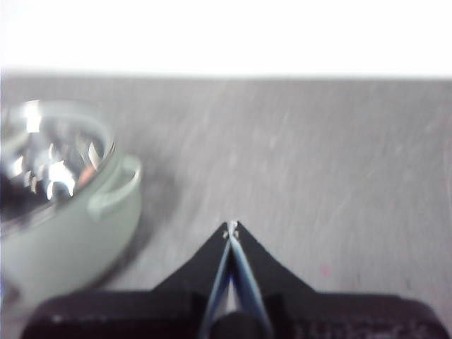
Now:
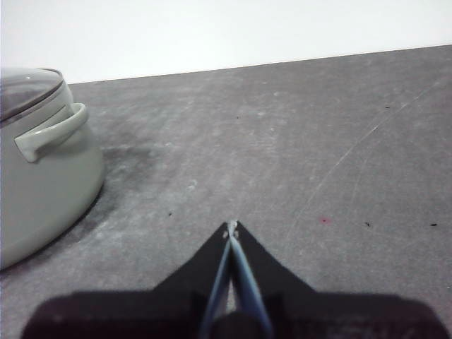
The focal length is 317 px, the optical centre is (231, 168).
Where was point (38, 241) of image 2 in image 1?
[97, 275]
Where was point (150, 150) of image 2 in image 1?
[174, 178]
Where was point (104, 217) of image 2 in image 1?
[143, 251]
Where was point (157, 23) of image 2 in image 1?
[174, 28]
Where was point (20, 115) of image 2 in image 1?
[90, 184]
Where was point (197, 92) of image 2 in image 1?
[211, 105]
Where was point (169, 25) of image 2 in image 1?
[185, 31]
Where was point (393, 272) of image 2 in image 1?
hidden
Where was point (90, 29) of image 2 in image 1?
[106, 26]
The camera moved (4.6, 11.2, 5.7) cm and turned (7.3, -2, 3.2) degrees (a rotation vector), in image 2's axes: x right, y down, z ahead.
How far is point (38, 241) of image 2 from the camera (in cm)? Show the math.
Same point in image 1: (97, 275)
Lens distortion: small
Corrected for the turn = (97, 275) rotated by (-7.3, 2, -3.2) degrees = (110, 328)
Disparity in y = 328 - 241 = 87 px
Pixels from centre = 328 - 168 = 160 px
Depth = (focal length * move down - pixels from centre * move ahead) / disparity = (317 * 11.2 - 160 * 5.7) / 87 = (3550.4 - 912) / 87 = 2638.4 / 87 = 30.3 cm
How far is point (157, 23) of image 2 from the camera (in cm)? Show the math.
Same point in image 1: (174, 28)
Lens distortion: small
Corrected for the turn = (174, 28) rotated by (-7.3, 2, -3.2) degrees = (181, 77)
Disparity in y = 77 - 23 = 54 px
Pixels from centre = 77 - 168 = -91 px
Depth = (focal length * move down - pixels from centre * move ahead) / disparity = (317 * 11.2 - (-91) * 5.7) / 54 = (3550.4 - (-518.7)) / 54 = 4069.1 / 54 = 75.4 cm
